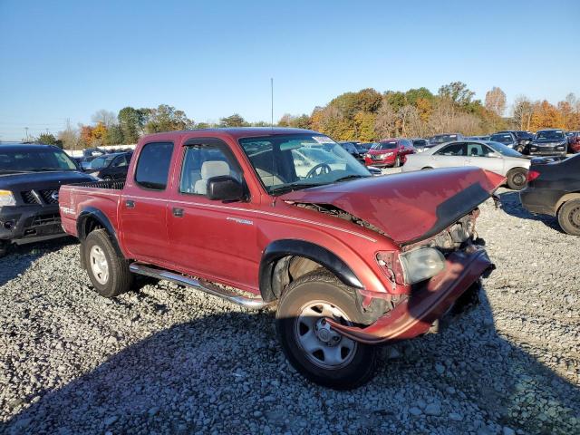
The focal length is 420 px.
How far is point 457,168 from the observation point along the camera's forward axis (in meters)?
4.14

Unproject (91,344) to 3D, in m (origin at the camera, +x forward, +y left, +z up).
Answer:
(4.07, 1.94, -1.25)

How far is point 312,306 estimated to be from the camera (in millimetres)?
3119

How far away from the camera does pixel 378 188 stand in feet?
10.5

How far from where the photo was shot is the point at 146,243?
457cm

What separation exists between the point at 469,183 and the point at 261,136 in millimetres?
1960

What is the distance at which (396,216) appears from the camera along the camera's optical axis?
2812 mm

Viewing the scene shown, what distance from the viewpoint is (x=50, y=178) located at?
24.7 feet

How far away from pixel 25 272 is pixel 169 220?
3818mm

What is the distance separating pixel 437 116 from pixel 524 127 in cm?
2462

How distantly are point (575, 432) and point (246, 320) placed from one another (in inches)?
114

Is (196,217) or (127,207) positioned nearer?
(196,217)

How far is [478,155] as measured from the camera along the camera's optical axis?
1395cm

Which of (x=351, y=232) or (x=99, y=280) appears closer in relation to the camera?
(x=351, y=232)

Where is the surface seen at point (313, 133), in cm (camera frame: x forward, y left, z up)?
(465, -26, 94)

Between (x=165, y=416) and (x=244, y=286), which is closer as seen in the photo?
(x=165, y=416)

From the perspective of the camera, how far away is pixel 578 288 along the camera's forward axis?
4910 mm

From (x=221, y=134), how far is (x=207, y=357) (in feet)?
6.73

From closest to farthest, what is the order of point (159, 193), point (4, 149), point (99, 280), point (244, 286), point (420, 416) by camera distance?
point (420, 416)
point (244, 286)
point (159, 193)
point (99, 280)
point (4, 149)

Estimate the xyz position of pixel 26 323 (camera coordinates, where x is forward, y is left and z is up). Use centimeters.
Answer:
(458, 290, -117)

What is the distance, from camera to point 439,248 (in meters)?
3.38

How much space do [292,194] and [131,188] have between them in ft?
7.46

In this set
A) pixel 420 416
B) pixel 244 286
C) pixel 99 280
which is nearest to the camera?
pixel 420 416
